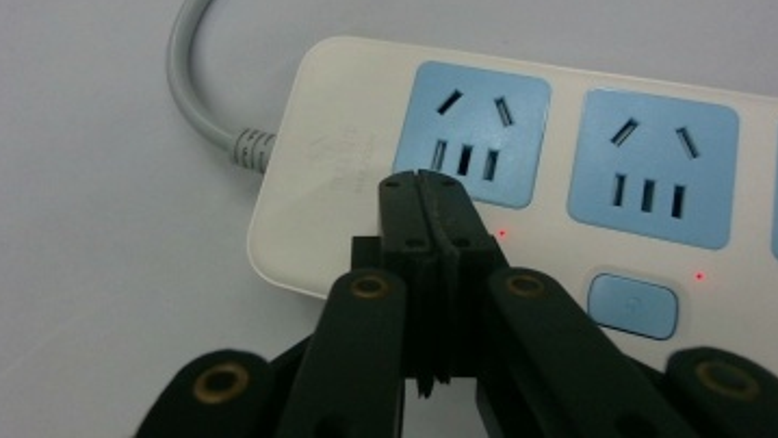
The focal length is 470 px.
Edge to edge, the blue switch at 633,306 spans 1 cm.
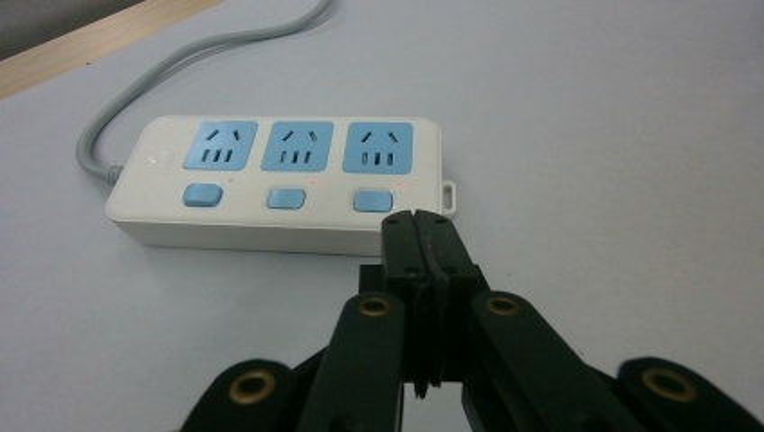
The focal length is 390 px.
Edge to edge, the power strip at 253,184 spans 7 cm.
